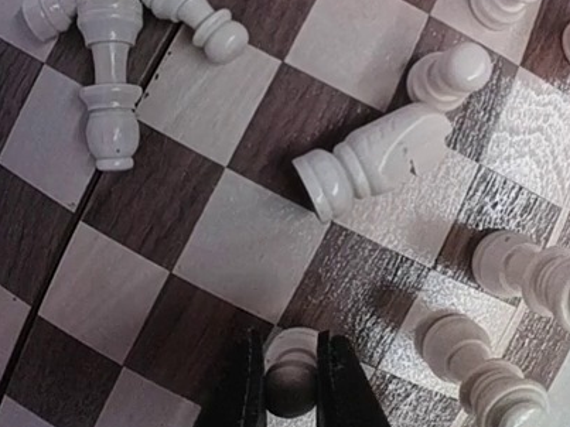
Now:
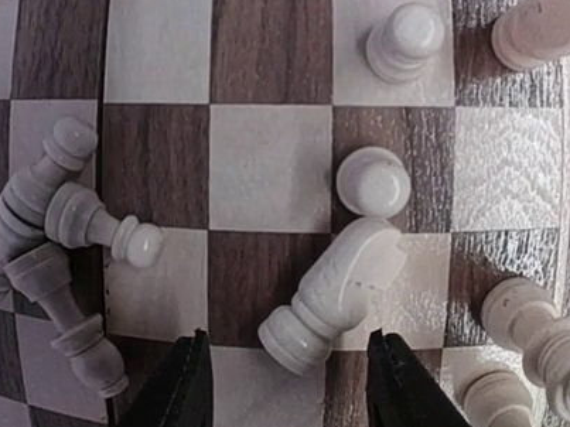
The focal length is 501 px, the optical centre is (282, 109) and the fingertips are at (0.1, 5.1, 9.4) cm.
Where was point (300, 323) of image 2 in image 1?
[340, 164]
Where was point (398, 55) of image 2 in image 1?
out of view
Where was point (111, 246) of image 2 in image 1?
[195, 29]
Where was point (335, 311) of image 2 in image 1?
[377, 165]
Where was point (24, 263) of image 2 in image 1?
[106, 1]
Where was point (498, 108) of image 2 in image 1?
[549, 85]
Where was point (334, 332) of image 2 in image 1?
[364, 188]
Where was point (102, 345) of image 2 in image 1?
[130, 116]
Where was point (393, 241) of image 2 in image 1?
[445, 131]
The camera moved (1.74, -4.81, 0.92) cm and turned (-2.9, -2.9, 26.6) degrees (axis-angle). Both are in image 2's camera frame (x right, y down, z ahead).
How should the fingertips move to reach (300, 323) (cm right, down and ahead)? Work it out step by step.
Match in image 1: (340, 164)
Lens distortion: significant, but it mostly cancels in the depth
Without the rotation = (340, 164) rotated by (2.9, 2.9, -26.6) degrees = (378, 102)
Parallax in y = 102 - 323 = -221 px
Pixels from centre = 102 - 109 = -7 px
Depth = (focal length * move down - pixels from centre * move ahead) / parallax = (501 * (-4.81) - (-7) * 0.92) / (-221) = (-2409.81 - (-6.44)) / (-221) = -2403.37 / (-221) = 10.9 cm
Right of the camera ~ 0.4 cm
Down from the camera ~ 5.0 cm
Offset = (right, down, depth) - fingertips = (0.4, 5.0, 10.9) - (0.1, 5.1, 9.4) = (0.3, -0.1, 1.5) cm
Between the fingers? maybe
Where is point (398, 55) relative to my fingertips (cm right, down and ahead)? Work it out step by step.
Match in image 1: out of view, so can't triangulate
Depth by eye ~ 10.1 cm
Right of the camera = (x - centre x) * depth / focal length = (398 - 282) * 10.1 / 501 = 2.3 cm
Down from the camera = (y - centre y) * depth / focal length = (55 - 109) * 10.1 / 501 = -1.1 cm
Offset = (right, down, depth) - fingertips = (2.3, -1.1, 10.1) - (0.1, 5.1, 9.4) = (2.2, -6.2, 0.7) cm
Between the fingers? no
